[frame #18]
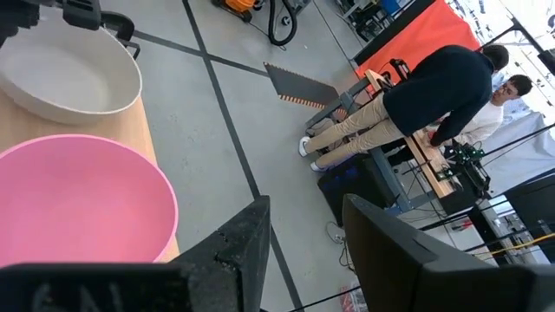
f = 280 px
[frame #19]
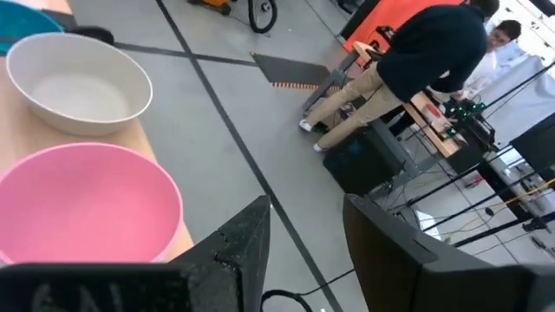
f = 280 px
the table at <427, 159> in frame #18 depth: 2.18 m
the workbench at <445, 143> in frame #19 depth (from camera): 2.15 m
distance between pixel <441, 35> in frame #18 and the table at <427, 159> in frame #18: 3.03 m
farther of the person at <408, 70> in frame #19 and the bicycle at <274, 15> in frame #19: The bicycle
